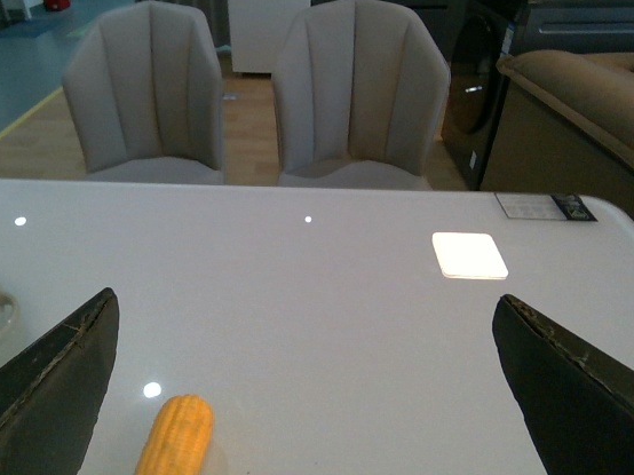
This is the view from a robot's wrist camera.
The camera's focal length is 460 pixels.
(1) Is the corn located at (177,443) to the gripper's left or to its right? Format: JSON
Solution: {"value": "left"}
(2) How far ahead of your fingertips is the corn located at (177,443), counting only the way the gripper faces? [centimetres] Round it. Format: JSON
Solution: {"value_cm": 15}
